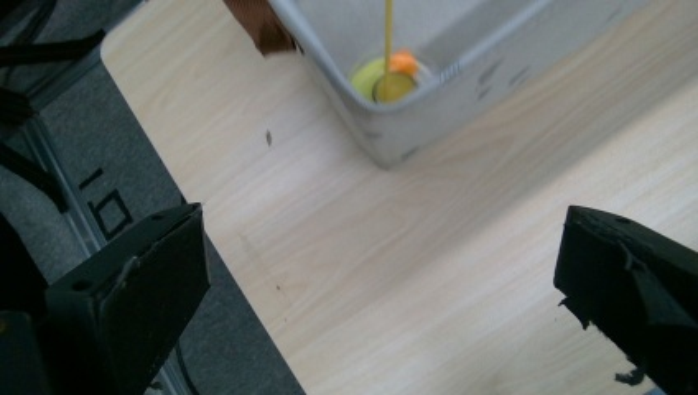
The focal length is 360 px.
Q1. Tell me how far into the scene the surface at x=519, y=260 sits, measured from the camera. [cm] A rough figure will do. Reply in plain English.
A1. Seen from the camera, the surface at x=519, y=260 lies at a depth of 32 centimetres.

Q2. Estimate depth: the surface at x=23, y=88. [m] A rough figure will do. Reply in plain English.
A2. The surface at x=23, y=88 sits 1.16 metres from the camera.

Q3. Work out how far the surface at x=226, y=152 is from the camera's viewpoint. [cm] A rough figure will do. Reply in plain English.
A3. Looking through the camera, the surface at x=226, y=152 is about 38 centimetres away.

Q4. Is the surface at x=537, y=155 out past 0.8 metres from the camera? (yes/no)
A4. no

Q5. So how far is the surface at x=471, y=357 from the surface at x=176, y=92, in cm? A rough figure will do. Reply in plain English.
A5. The segment joining the surface at x=471, y=357 and the surface at x=176, y=92 has a length of 40 centimetres.

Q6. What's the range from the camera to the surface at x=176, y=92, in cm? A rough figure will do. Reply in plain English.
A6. From the viewpoint of this photo, the surface at x=176, y=92 is 39 centimetres away.

